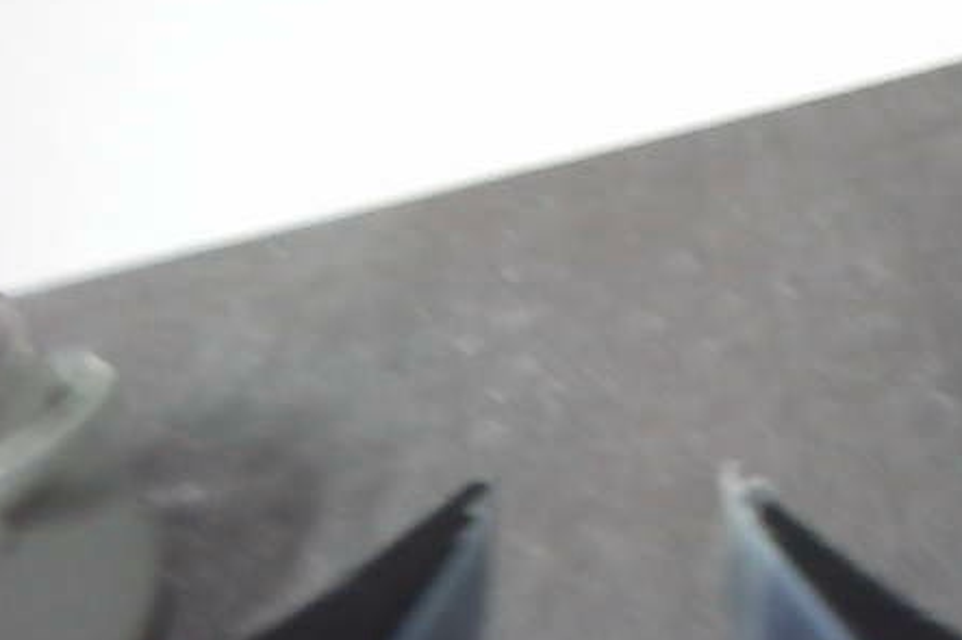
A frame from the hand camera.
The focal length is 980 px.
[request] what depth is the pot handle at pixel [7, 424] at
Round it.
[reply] 32 cm
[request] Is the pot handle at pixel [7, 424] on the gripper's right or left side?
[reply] left
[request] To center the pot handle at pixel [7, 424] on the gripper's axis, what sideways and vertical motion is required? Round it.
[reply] 20 cm left, 8 cm down
